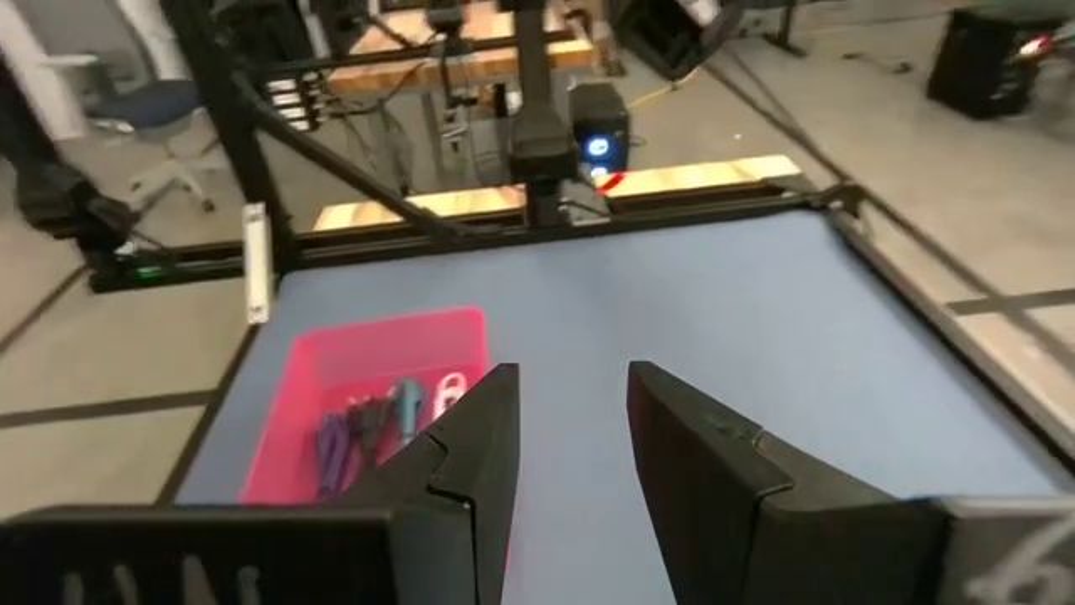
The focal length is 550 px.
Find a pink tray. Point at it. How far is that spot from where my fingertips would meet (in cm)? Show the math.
Where the fingertips would meet: pixel (587, 390), depth ≈ 10.9 cm
Pink tray: pixel (348, 360), depth ≈ 54.8 cm
Ahead = object depth − fingertip depth = 54.8 − 10.9 = 43.9 cm
Right of the fingertips ≈ -19.8 cm
Down from the fingertips ≈ 4.5 cm
Straight-line distance = √(ahead² + right² + down²) = √(43.9² + (-19.8)² + 4.5²) = 48.4 cm
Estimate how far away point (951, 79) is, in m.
2.991
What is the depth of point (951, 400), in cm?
47.2
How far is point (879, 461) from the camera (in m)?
0.433
